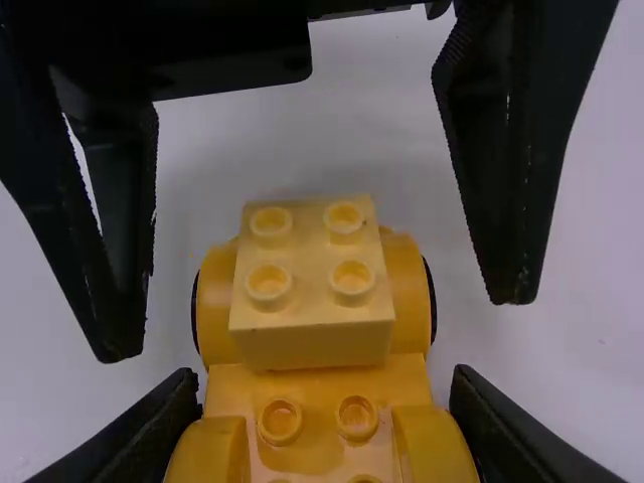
Question: Check whether the block located at (x=312, y=304) measures more than 2.3 inches from side to side. True or false?
Answer: false

Question: Checking: how far is the block located at (x=312, y=304) from my camera right now in inches?
Answer: 3.1

